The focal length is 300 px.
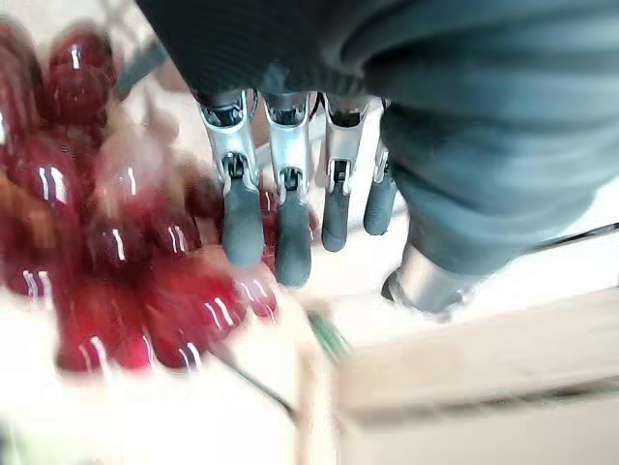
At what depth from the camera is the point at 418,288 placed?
80mm

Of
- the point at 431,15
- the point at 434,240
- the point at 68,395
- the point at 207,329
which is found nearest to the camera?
the point at 431,15

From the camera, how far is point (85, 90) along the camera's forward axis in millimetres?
121

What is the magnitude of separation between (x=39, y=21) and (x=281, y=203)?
15.7 centimetres

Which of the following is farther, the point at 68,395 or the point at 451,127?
the point at 68,395

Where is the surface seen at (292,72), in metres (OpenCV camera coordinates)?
(-0.005, -0.037, 0.064)

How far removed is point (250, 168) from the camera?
113mm

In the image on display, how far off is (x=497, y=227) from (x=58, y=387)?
188 millimetres

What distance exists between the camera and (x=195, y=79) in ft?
0.252

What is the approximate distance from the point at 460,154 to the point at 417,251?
1.13 inches

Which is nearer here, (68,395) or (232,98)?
(232,98)

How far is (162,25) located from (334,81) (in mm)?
36

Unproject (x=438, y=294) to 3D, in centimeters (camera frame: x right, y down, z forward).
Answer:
(3.2, 1.1, 7.8)

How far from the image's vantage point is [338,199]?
14.5 cm

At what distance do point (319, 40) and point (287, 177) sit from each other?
0.235 feet

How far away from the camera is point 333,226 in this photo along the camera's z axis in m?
0.147

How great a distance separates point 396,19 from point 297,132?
0.242 ft

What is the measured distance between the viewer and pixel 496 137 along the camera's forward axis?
0.144 ft

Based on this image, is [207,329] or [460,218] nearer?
[460,218]

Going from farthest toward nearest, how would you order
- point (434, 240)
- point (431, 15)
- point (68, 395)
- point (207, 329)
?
point (68, 395) > point (207, 329) > point (434, 240) > point (431, 15)

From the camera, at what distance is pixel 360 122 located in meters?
0.129

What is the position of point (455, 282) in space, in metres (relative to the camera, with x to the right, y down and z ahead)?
(0.033, 0.008, 0.073)

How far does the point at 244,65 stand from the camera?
0.215 ft
